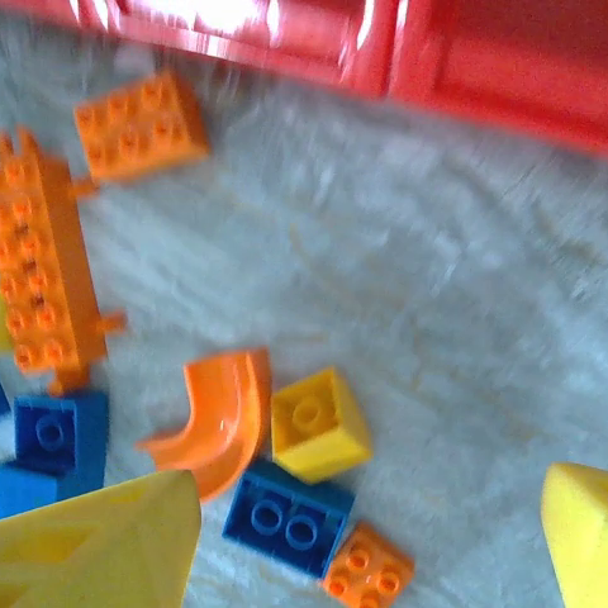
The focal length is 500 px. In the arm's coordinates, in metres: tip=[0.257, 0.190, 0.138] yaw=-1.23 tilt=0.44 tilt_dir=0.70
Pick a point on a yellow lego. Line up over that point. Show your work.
Yellow lego: at (319, 430)
Going straight down, the gripper lands at: (415, 377)
Offset right in the image ≈ -0.037 m
Offset up in the image ≈ -0.018 m
Image right, in the arm's axes = (cos(yaw), sin(yaw)) = (cos(-1.23), sin(-1.23)) = (0.334, -0.942)
Image up, in the arm's axes = (-sin(yaw), cos(yaw)) = (0.942, 0.334)
Move = offset right × image right + offset up × image up = -0.037 × (0.334, -0.942) + (-0.018) × (0.942, 0.334) = (-0.029, 0.029) m
Goal = tip + move = (0.257, 0.190) + (-0.029, 0.029) = (0.228, 0.219) m
Distance to move = √((-0.029)² + 0.029²) = 0.041 m
Lined up to begin with (within 0.02 m)? 0.041 ≥ 0.02, so no
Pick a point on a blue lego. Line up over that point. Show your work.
Blue lego: at (289, 519)
Going straight down, the gripper lands at: (415, 377)
Offset right in the image ≈ -0.052 m
Offset up in the image ≈ -0.058 m
Image right, in the arm's axes = (cos(yaw), sin(yaw)) = (cos(-1.23), sin(-1.23)) = (0.334, -0.942)
Image up, in the arm's axes = (-sin(yaw), cos(yaw)) = (0.942, 0.334)
Move = offset right × image right + offset up × image up = -0.052 × (0.334, -0.942) + (-0.058) × (0.942, 0.334) = (-0.072, 0.030) m
Goal = tip + move = (0.257, 0.190) + (-0.072, 0.030) = (0.185, 0.220) m
Distance to move = √((-0.072)² + 0.030²) = 0.078 m
Lined up to begin with (within 0.02 m)? 0.078 ≥ 0.02, so no
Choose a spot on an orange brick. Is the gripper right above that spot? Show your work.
Orange brick: at (142, 129)
Going straight down, the gripper lands at: (415, 377)
Offset right in the image ≈ -0.109 m
Offset up in the image ≈ 0.108 m
Image right, in the arm's axes = (cos(yaw), sin(yaw)) = (cos(-1.23), sin(-1.23)) = (0.334, -0.942)
Image up, in the arm's axes = (-sin(yaw), cos(yaw)) = (0.942, 0.334)
Move = offset right × image right + offset up × image up = -0.109 × (0.334, -0.942) + 0.108 × (0.942, 0.334) = (0.065, 0.139) m
Goal = tip + move = (0.257, 0.190) + (0.065, 0.139) = (0.322, 0.329) m
Distance to move = √(0.065² + 0.139²) = 0.153 m
Lined up (within 0.02 m)? 0.153 ≥ 0.02, so no
